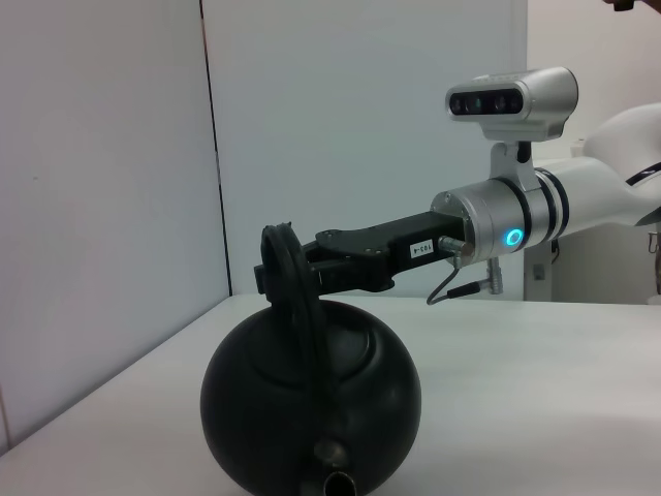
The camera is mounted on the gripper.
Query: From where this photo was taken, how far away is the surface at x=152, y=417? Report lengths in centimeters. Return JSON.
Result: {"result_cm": 55.5}
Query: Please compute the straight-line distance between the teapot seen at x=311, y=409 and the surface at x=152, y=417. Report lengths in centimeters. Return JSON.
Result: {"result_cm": 27.6}
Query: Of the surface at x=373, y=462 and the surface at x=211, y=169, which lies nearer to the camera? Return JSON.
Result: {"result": "surface at x=373, y=462"}
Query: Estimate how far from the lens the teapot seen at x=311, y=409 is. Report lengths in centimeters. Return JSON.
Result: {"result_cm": 32.8}
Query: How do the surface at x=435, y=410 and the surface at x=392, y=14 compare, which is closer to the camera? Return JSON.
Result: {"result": "surface at x=435, y=410"}
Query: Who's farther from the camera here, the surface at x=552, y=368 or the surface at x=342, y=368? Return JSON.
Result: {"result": "surface at x=552, y=368"}
